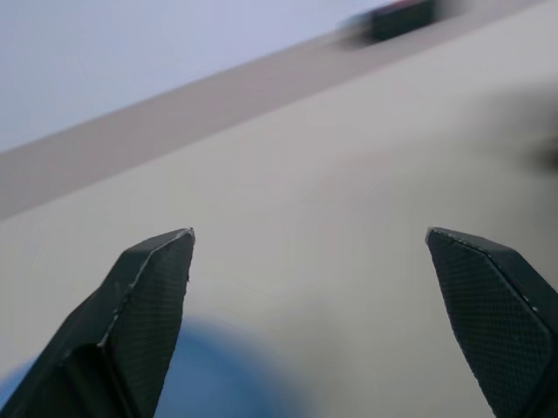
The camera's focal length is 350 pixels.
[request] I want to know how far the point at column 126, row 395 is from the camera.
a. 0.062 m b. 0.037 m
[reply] a
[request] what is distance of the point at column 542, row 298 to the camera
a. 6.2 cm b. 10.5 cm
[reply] a
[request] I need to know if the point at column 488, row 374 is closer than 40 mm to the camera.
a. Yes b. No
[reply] b
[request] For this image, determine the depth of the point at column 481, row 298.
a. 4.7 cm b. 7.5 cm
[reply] b
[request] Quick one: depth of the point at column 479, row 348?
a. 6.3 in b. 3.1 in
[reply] b
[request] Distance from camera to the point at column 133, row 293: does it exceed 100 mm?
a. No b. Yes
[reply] a
